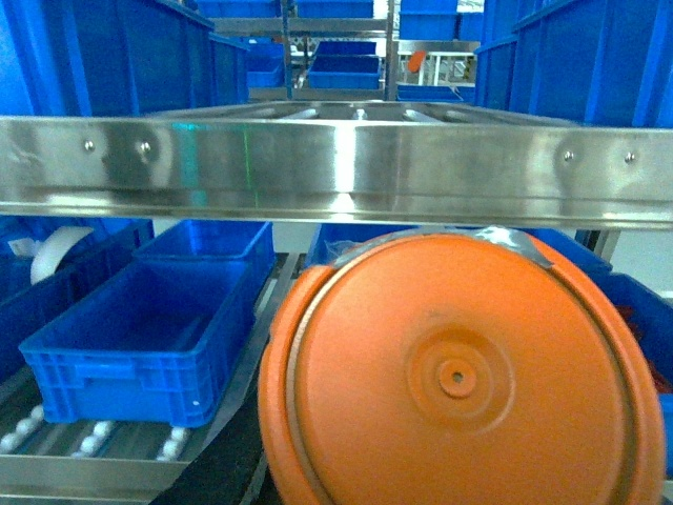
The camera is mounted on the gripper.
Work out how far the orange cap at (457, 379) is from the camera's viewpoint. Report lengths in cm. 7.1 centimeters, roughly.
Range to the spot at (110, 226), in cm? Its depth is about 125.3 centimeters.
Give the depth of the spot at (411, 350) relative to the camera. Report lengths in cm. 7.1 centimeters or so.
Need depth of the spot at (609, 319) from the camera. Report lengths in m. 0.068 meters.
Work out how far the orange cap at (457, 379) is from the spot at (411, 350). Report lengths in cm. It comes to 0.9 centimeters.
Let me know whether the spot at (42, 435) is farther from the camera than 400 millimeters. Yes
